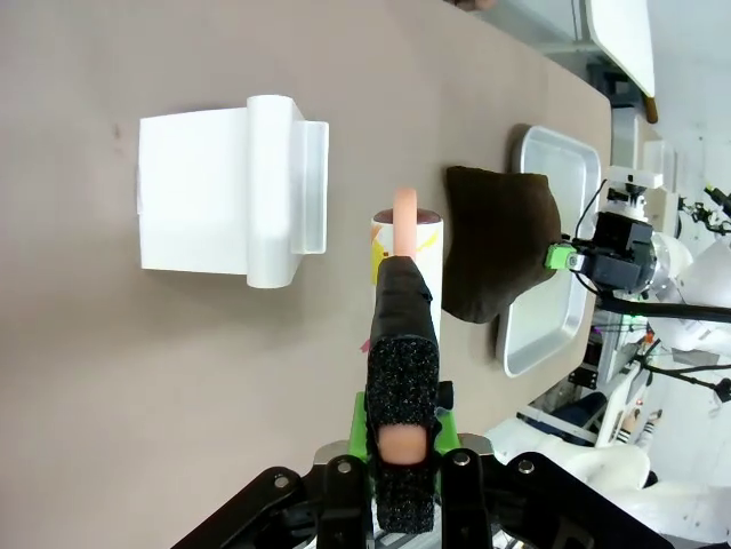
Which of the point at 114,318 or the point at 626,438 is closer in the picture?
the point at 114,318

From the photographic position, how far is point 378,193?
433mm

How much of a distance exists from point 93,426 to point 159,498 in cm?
9.4

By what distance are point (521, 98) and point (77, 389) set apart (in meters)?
0.613

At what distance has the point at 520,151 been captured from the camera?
51.3 cm

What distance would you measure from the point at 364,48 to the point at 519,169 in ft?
0.877

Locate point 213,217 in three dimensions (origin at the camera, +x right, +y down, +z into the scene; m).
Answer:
(-0.085, -0.039, 0.234)

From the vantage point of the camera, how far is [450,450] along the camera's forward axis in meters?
0.112

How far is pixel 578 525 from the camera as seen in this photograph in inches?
2.97

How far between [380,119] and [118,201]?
27.2 centimetres

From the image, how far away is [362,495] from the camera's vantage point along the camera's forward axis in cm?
9.3

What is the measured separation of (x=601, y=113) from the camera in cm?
71.9

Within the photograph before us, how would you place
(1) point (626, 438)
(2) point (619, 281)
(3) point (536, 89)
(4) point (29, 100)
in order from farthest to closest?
(1) point (626, 438) → (3) point (536, 89) → (2) point (619, 281) → (4) point (29, 100)

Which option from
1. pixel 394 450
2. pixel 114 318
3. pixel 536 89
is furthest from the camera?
pixel 536 89

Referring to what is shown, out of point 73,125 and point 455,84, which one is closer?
point 73,125

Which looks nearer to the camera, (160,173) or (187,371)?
(160,173)

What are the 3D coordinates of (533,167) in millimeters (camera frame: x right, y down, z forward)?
(262, -172, 561)

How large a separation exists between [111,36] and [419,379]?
0.285 meters

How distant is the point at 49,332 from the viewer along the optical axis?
0.716ft

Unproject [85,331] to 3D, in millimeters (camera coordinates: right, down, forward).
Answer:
(-184, 32, 238)

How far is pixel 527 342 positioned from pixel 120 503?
62.9cm

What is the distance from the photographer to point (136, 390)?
0.894 ft

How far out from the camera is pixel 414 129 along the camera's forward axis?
431 millimetres
